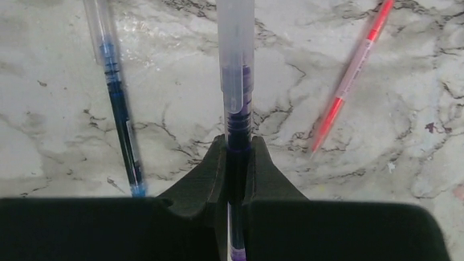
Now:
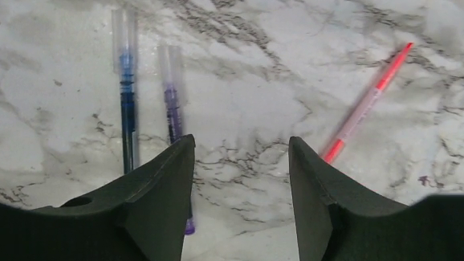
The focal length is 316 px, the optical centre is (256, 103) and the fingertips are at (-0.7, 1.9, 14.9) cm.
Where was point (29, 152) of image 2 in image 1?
[26, 158]
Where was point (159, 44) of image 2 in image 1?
[138, 28]
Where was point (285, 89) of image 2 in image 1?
[274, 55]
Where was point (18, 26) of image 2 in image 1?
out of view
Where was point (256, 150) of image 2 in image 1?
[255, 122]
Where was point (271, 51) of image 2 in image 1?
[254, 18]
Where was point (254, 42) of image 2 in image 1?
[234, 12]
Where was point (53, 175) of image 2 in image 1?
[55, 177]
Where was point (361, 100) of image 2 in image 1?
[354, 54]
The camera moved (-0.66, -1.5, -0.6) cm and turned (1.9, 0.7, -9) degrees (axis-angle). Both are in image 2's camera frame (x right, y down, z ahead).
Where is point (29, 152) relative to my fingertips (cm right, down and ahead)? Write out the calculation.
In image 1: (26, 158)
Lens distortion: small
Corrected for the turn = (26, 158) rotated by (-1.9, -0.7, 9) degrees = (12, 132)
Disparity in y = 132 - 152 = -20 px
Pixels from centre = 132 - 103 = 29 px
Depth = (focal length * move down - pixels from centre * move ahead) / disparity = (316 * (-1.5) - 29 * (-0.6)) / (-20) = (-474 - (-17.4)) / (-20) = -456.6 / (-20) = 22.8 cm
Right of the camera ~ -16.6 cm
Down from the camera ~ 3.6 cm
From the fingertips = (right, down, depth) - fingertips = (-16.6, 3.6, 22.8) - (-0.7, 1.9, 14.9) = (-15.9, 1.7, 7.9) cm
Is that point where the fingertips would close? no
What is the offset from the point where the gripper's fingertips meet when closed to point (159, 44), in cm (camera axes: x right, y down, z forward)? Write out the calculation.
In image 1: (138, 28)
Lens distortion: small
Corrected for the turn = (138, 28) rotated by (-1.9, -0.7, 9) degrees = (147, 21)
Disparity in y = 21 - 44 = -23 px
Pixels from centre = 21 - 103 = -82 px
Depth = (focal length * move down - pixels from centre * move ahead) / disparity = (316 * (-1.5) - (-82) * (-0.6)) / (-23) = (-474 - 49.2) / (-23) = -523.2 / (-23) = 22.7 cm
Right of the camera = (x - centre x) * depth / focal length = (159 - 256) * 22.7 / 316 = -7.0 cm
Down from the camera = (y - centre y) * depth / focal length = (44 - 103) * 22.7 / 316 = -4.2 cm
From the fingertips = (right, down, depth) - fingertips = (-7.0, -4.2, 22.7) - (-0.7, 1.9, 14.9) = (-6.3, -6.1, 7.8) cm
Is that point where the fingertips would close? no
